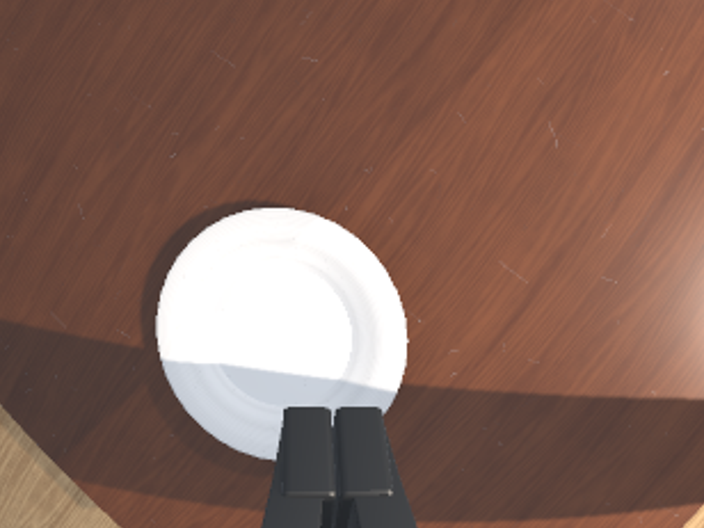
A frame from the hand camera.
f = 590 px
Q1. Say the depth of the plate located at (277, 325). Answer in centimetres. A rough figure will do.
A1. Around 45 centimetres.

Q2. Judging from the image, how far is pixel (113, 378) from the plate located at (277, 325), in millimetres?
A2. Around 164 millimetres.

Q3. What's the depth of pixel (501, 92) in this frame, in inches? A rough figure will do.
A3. Around 16 inches.

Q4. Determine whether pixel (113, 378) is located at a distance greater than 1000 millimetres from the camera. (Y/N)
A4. N.

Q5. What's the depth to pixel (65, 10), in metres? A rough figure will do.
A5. Around 0.46 metres.

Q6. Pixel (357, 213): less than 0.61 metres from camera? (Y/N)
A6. Y.

